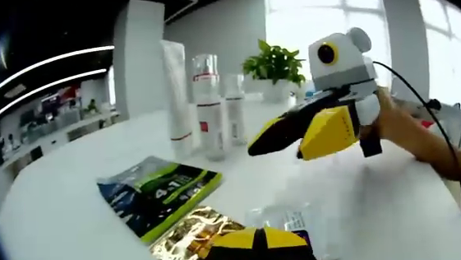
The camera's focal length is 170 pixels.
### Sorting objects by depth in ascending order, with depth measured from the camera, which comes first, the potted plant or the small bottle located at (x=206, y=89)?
the small bottle

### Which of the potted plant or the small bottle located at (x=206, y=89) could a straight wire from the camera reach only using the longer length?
the potted plant

